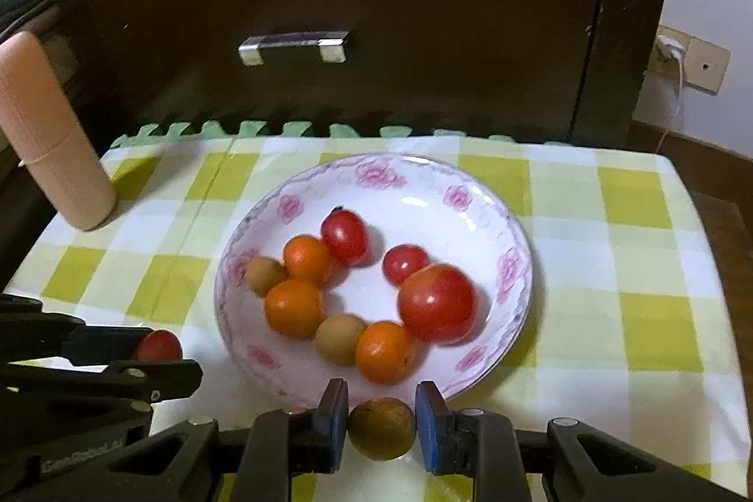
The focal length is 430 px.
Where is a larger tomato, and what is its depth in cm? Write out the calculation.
Pixel: (437, 302)
Edges: (397, 303), (477, 303)
Apparent size = 477 - 397 = 80 px
Actual size: about 4.1 cm
Distance from the camera = focal length * actual size / apparent size = 430 * 4.1 / 80 = 22.0 cm
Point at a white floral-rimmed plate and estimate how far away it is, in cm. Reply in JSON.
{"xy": [428, 203], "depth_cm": 28.8}
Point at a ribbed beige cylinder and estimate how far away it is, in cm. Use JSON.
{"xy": [67, 171], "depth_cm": 27.7}
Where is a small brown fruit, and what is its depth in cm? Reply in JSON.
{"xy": [382, 430], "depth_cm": 13.4}
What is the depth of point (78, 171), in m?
0.286
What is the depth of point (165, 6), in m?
0.289
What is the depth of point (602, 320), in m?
0.242
